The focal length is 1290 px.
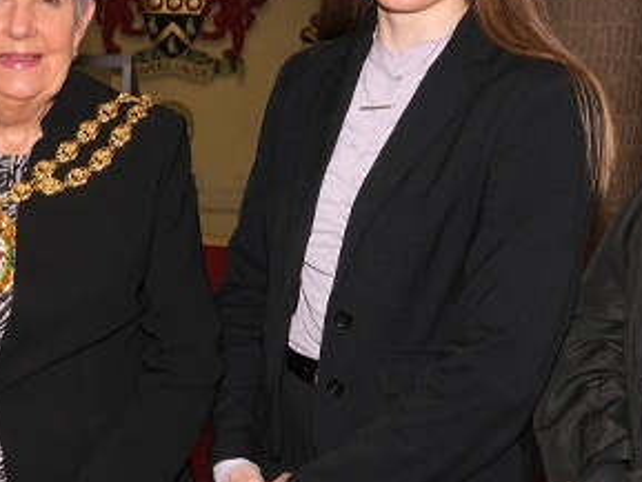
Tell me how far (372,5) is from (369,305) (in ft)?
1.83

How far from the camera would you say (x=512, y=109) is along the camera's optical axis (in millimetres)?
1941

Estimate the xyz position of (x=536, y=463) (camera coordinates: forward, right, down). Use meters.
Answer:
(2.11, 0.32, 0.35)

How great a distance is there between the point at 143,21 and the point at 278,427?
11.5 m

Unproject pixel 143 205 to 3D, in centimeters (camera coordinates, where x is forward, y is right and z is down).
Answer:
(207, -28, -6)

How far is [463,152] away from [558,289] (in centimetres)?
24

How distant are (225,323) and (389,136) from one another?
0.48 m

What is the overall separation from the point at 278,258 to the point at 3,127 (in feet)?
1.63

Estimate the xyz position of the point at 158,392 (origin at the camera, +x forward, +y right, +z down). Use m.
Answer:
(2.07, -0.26, 0.24)

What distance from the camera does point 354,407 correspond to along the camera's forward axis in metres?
1.97

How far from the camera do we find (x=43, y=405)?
1.99 metres

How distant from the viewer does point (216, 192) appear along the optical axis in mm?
13334

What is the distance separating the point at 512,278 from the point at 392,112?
1.07 feet

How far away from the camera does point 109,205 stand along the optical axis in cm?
204

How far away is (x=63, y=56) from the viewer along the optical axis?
203cm

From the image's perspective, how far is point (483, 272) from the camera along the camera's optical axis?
6.34 feet

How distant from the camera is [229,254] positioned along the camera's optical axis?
2.39 metres

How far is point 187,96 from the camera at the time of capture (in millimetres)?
13463
